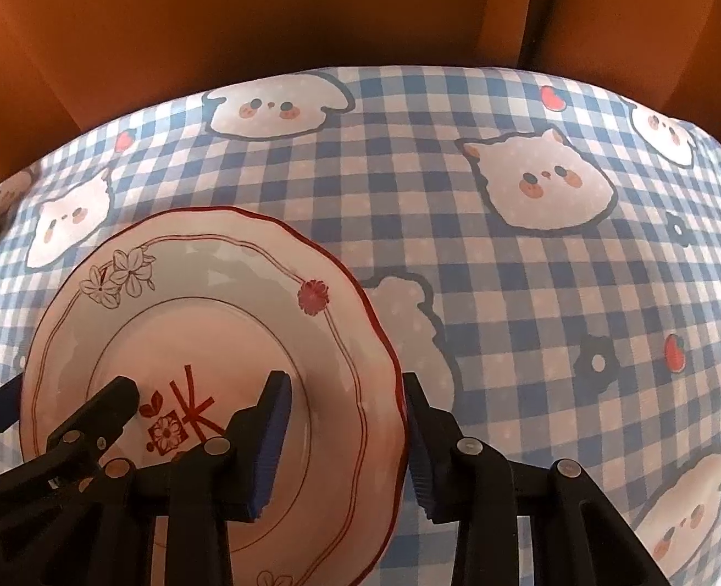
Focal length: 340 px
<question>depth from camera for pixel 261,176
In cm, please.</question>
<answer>~17.9 cm.</answer>
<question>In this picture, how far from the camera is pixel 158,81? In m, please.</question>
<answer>~0.201 m.</answer>
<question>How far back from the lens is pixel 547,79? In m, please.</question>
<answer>~0.192 m.</answer>
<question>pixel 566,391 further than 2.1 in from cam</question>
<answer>Yes.</answer>
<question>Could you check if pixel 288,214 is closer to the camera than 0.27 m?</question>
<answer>Yes.</answer>
